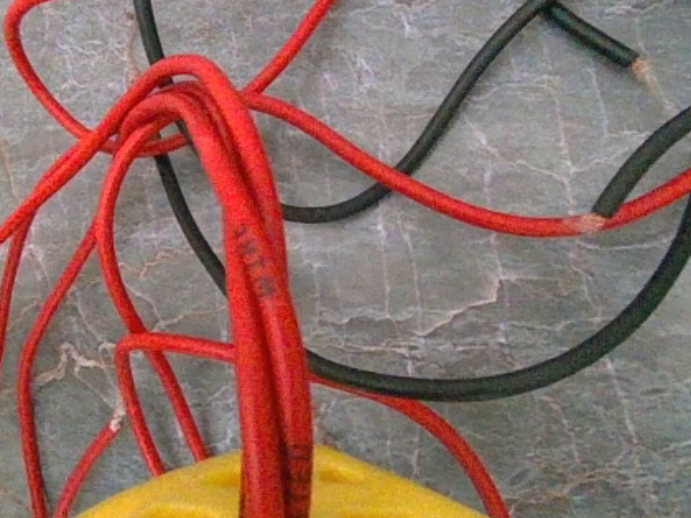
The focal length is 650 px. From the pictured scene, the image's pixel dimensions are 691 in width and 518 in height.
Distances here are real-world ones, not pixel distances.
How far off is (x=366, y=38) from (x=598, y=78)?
4.6cm

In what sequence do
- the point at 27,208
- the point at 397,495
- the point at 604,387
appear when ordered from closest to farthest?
the point at 397,495
the point at 604,387
the point at 27,208

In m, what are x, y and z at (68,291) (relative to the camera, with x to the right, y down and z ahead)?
(-0.070, 0.008, 0.158)

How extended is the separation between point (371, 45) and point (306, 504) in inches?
3.98

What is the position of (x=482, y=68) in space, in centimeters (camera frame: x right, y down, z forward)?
(2.6, -3.7, 12.6)

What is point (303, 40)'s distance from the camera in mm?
136

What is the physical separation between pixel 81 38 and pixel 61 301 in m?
0.07

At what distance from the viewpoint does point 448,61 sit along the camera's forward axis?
0.426 ft

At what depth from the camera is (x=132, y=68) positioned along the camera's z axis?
153mm

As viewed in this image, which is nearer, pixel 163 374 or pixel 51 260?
pixel 163 374

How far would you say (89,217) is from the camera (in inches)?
6.15

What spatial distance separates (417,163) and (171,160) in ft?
0.19

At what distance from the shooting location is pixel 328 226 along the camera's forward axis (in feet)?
0.45

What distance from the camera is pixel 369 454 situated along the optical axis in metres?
0.13

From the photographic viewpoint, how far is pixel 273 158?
141 mm

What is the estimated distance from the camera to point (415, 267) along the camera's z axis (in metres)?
0.13

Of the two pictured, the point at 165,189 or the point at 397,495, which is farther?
the point at 165,189
